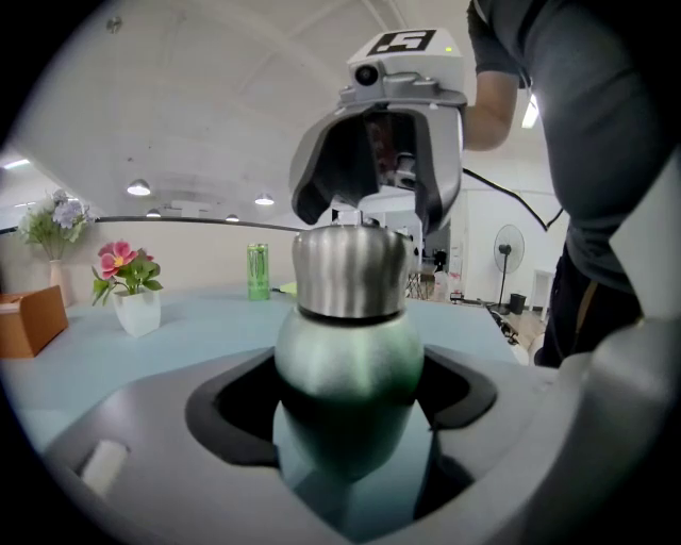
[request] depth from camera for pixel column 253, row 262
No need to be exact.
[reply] about 38 centimetres
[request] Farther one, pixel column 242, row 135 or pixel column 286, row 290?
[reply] pixel column 242, row 135
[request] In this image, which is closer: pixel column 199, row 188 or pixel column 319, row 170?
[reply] pixel column 319, row 170
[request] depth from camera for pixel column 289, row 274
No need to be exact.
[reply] about 85 centimetres
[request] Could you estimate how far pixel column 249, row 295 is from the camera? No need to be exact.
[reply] about 39 centimetres
